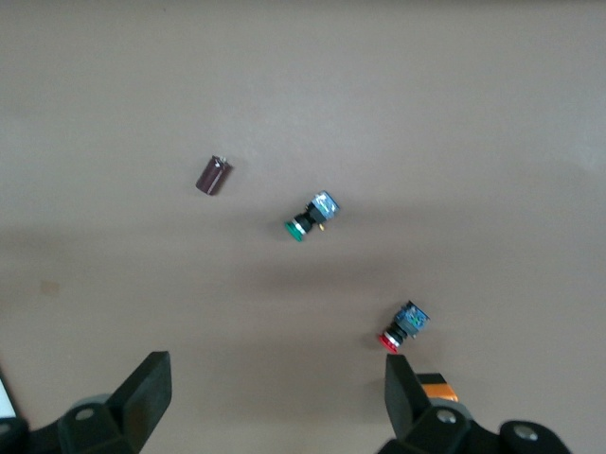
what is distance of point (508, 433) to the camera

About 9.6 cm from the camera.

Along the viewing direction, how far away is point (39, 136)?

Its depth is about 52.7 cm.

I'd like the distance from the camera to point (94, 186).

53.9 cm or so.

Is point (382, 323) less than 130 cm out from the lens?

Yes

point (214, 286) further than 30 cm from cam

Yes

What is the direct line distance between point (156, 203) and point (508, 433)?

Close to 53.3 cm.

